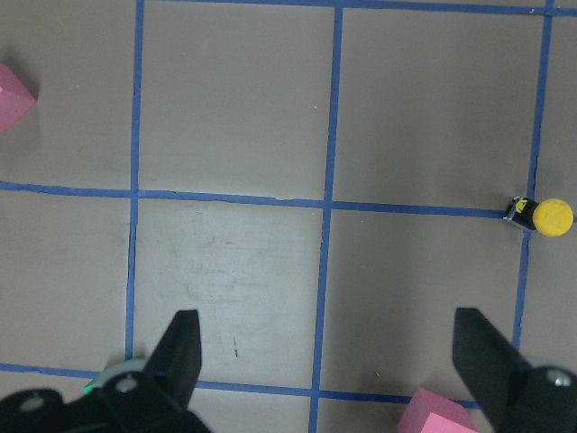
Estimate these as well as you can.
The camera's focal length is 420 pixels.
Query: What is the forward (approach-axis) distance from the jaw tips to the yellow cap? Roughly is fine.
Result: 0.27 meters.
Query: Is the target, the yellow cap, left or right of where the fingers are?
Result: Right.
